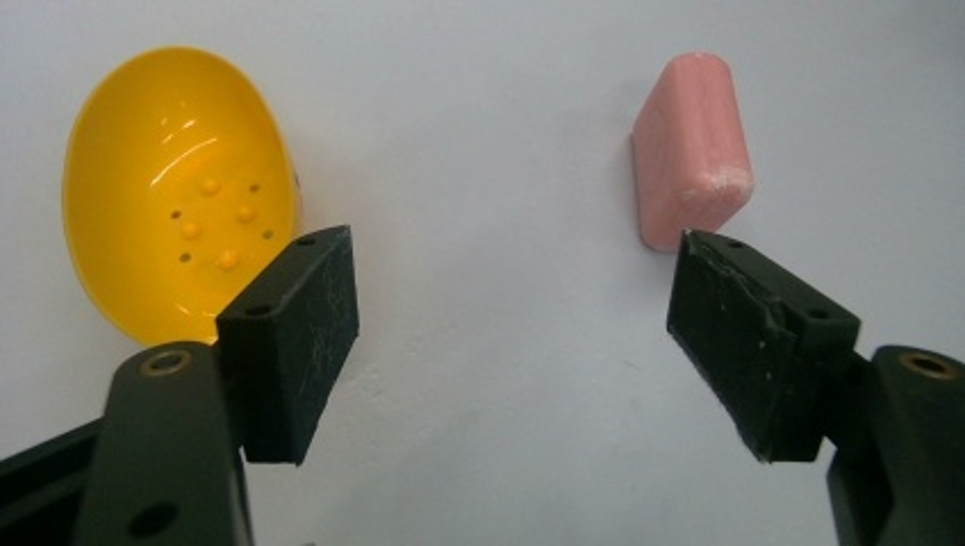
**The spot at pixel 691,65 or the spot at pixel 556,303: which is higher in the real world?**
spot at pixel 691,65

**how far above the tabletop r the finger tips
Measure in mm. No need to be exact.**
106

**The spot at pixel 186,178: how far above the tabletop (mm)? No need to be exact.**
25

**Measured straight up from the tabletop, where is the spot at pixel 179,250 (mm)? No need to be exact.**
23

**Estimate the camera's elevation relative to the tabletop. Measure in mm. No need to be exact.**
202

